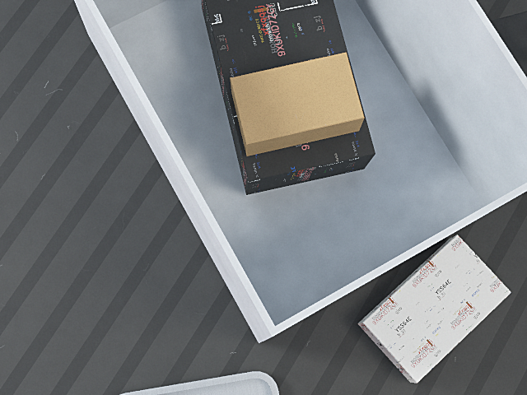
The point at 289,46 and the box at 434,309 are 31.7 cm apart.
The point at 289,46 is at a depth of 81.4 cm.
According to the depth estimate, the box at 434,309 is 80.3 cm from the camera.
